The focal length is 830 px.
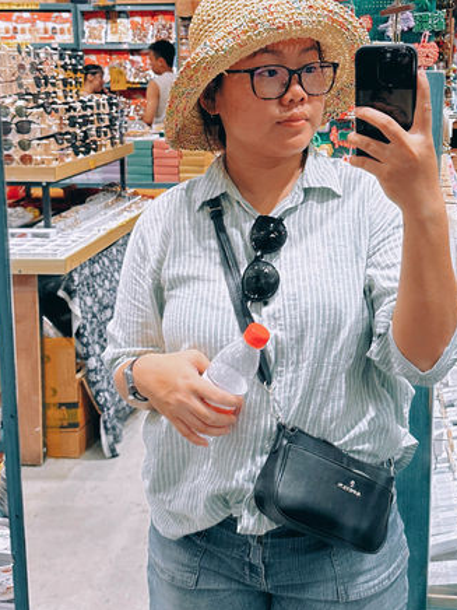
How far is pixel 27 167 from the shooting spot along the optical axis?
1146 mm

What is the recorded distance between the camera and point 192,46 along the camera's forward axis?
3.43 feet

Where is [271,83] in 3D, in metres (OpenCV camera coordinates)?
(0.05, -0.27, 0.99)

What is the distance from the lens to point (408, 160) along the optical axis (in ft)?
2.95

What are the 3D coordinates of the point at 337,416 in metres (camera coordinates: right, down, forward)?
(0.14, 0.14, 1.09)

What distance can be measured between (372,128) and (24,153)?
0.50 m

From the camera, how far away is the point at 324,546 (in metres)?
1.15

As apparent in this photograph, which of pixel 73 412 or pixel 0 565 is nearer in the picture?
pixel 73 412

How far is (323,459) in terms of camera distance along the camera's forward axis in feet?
3.50

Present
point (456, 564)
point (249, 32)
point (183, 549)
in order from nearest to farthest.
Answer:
point (249, 32)
point (183, 549)
point (456, 564)

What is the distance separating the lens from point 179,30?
123 centimetres

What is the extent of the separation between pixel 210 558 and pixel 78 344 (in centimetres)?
35

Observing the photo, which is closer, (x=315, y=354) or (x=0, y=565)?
(x=315, y=354)

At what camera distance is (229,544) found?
1158 mm

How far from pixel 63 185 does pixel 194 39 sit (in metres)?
0.40

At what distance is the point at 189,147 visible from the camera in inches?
43.5

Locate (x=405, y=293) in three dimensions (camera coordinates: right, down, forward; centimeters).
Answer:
(21, -1, 96)

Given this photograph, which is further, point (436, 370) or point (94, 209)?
point (94, 209)

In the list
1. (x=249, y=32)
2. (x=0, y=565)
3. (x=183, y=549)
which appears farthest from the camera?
(x=0, y=565)

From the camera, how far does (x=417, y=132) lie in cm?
89

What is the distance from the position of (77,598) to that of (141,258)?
511 mm

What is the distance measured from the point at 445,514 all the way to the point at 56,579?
690 mm

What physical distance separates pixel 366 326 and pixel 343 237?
4.7 inches
